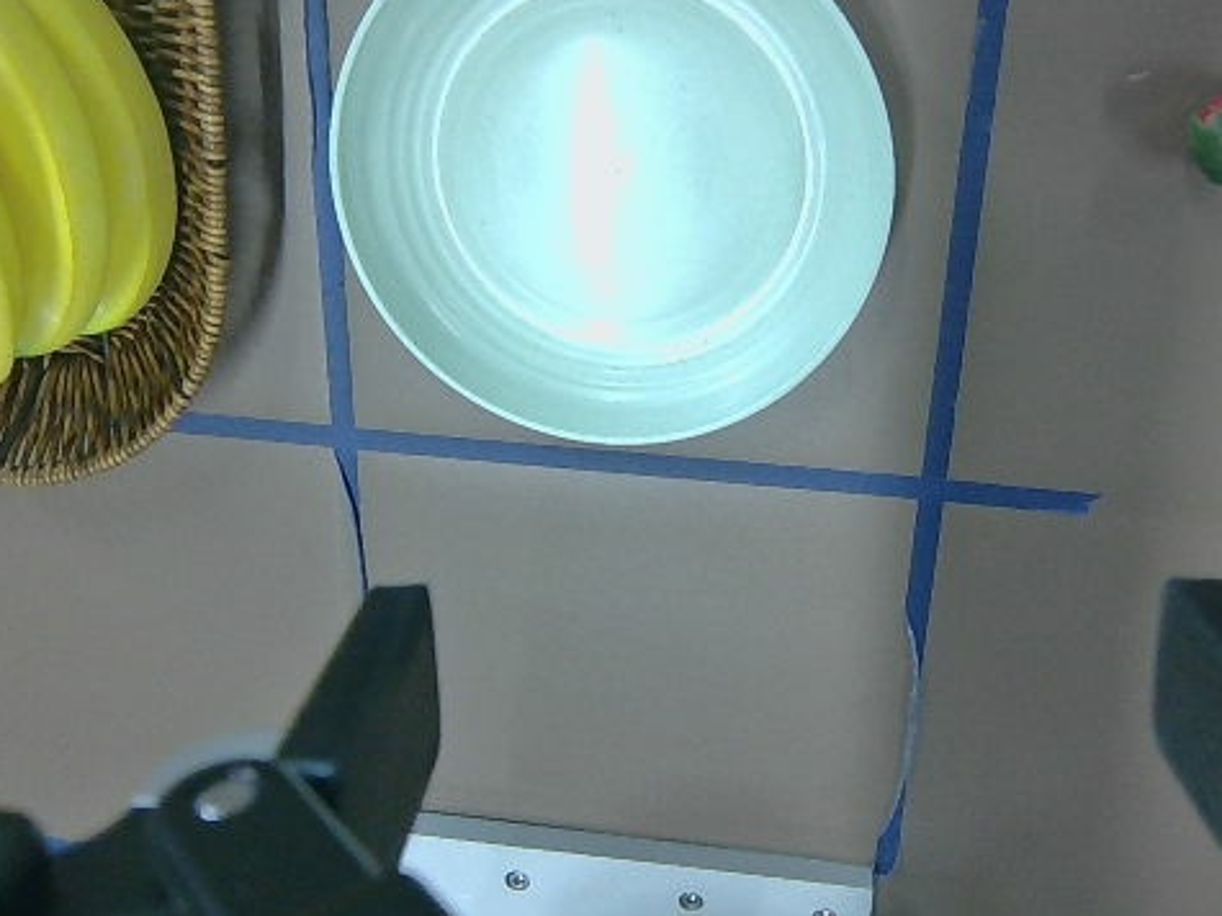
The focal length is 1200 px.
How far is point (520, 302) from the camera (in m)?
0.45
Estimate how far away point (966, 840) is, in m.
0.53
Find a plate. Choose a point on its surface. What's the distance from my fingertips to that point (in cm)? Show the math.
Where the fingertips would meet: at (793, 610), depth ≈ 15.9 cm
Plate: at (616, 142), depth ≈ 42.9 cm
Forward = object depth - fingertip depth = 42.9 - 15.9 = 27.0 cm
Right of the fingertips ≈ -4.4 cm
Down from the fingertips ≈ -10.1 cm
Distance = sqrt(forward^2 + right^2 + down^2) = sqrt(27.0^2 + (-4.4)^2 + (-10.1)^2) = 29.2 cm
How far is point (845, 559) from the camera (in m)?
0.48
